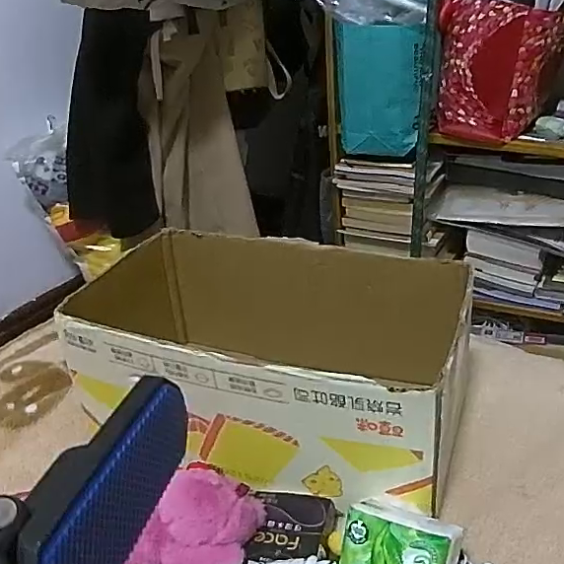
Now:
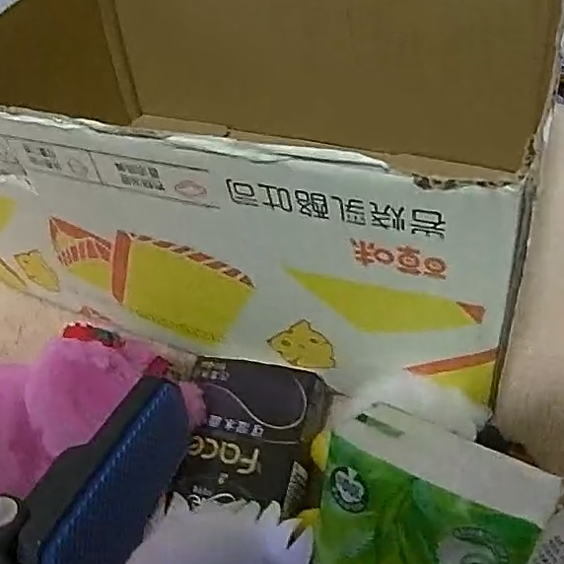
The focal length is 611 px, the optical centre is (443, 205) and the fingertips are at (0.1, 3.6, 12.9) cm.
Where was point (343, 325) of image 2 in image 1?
[348, 468]
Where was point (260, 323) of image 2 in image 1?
[299, 469]
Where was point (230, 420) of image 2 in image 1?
[280, 523]
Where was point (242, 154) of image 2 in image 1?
[304, 375]
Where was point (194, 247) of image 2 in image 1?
[267, 425]
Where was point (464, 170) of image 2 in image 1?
[409, 384]
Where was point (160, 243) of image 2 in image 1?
[245, 422]
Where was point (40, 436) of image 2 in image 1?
[169, 525]
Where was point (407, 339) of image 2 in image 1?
[383, 474]
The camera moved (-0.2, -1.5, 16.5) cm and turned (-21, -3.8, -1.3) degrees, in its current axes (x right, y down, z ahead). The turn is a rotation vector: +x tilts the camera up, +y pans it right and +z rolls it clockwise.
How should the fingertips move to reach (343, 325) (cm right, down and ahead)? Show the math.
Same point in image 1: (348, 468)
Lens distortion: too large to triangulate
Depth ≈ 17.9 cm
Right of the camera = (x - centre x) × depth / focal length = (343 - 443) × 17.9 / 611 = -2.9 cm
Down from the camera = (y - centre y) × depth / focal length = (325 - 205) × 17.9 / 611 = 3.5 cm
From the fingertips = (right, down, depth) - fingertips = (-2.9, 3.5, 17.9) - (0.1, 3.6, 12.9) = (-3.0, -0.1, 5.0) cm
Is that point where the fingertips would close? no
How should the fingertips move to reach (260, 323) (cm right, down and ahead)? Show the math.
Same point in image 1: (299, 469)
Lens distortion: too large to triangulate
Depth ≈ 19.0 cm
Right of the camera ≈ -6.0 cm
Down from the camera ≈ 3.9 cm
From the fingertips = (right, down, depth) - fingertips = (-6.0, 3.9, 19.0) - (0.1, 3.6, 12.9) = (-6.1, 0.3, 6.1) cm
Is that point where the fingertips would close? no
